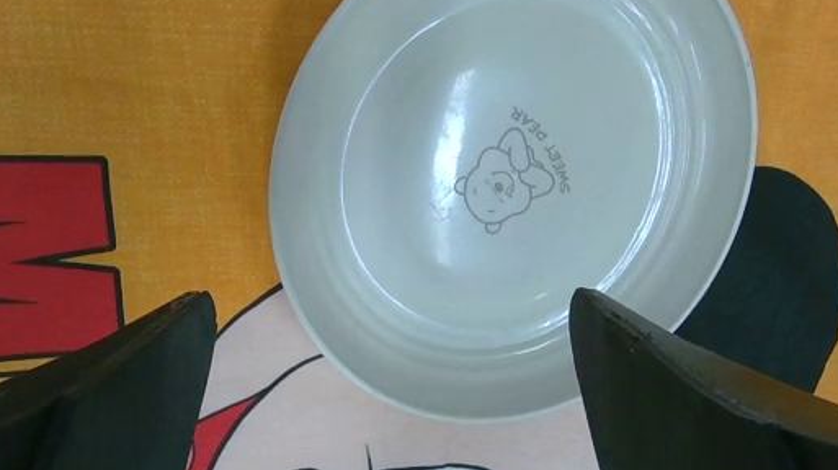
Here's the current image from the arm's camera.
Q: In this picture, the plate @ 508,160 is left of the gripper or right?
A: Right.
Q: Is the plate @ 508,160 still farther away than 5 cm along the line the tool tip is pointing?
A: Yes.
